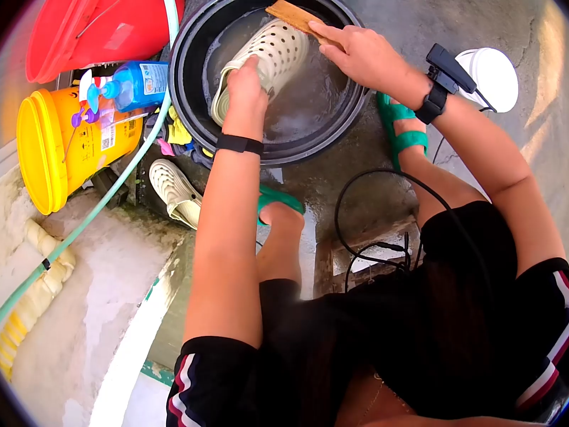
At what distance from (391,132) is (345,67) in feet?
1.153

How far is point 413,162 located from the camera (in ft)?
1.399

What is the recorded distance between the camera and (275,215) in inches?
23.42

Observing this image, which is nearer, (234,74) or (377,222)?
(234,74)

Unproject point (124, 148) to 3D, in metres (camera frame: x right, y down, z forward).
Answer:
(-0.497, -0.198, 0.521)

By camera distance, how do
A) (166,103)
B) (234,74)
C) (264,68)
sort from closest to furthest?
(234,74), (264,68), (166,103)

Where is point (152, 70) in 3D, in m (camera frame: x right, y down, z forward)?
(-0.289, -0.304, 0.332)

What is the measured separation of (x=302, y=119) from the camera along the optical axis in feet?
1.395

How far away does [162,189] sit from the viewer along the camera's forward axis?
0.619 m

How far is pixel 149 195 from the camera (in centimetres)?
72.6

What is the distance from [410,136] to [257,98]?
0.371 metres

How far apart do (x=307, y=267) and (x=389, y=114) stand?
2.012 ft

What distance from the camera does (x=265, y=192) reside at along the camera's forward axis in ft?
2.075

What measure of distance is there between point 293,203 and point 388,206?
31.2cm

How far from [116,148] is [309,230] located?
0.688 meters

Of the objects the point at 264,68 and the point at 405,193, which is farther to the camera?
the point at 405,193

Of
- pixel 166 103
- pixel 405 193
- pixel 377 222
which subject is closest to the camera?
pixel 166 103

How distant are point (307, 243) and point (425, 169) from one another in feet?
1.608

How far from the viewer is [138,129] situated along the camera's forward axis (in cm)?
54.4

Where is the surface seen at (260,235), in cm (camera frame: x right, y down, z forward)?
(-8.3, 7.8, 75.8)

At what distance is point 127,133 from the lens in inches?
19.35

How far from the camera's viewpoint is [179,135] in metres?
0.452

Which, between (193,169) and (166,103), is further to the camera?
(193,169)
